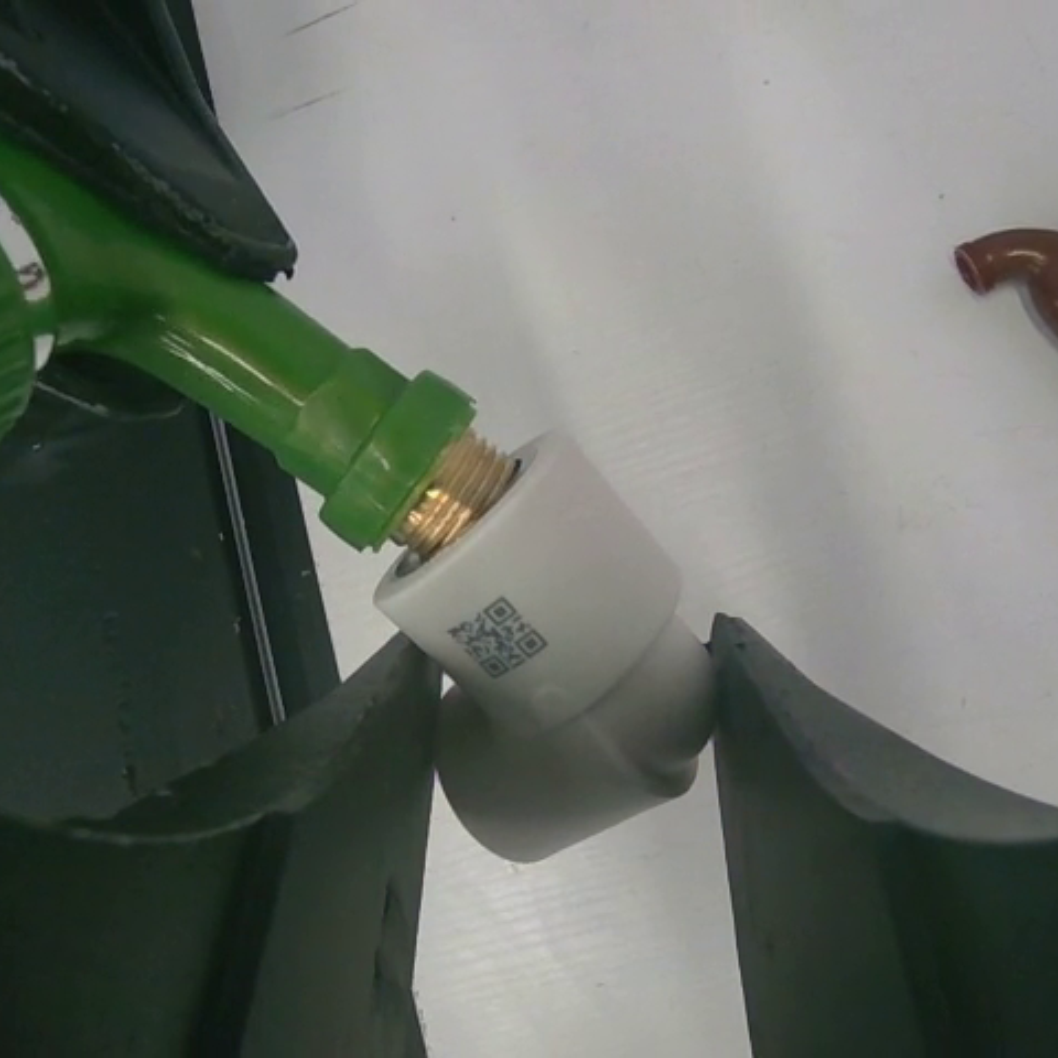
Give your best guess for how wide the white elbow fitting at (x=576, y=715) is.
35 mm.
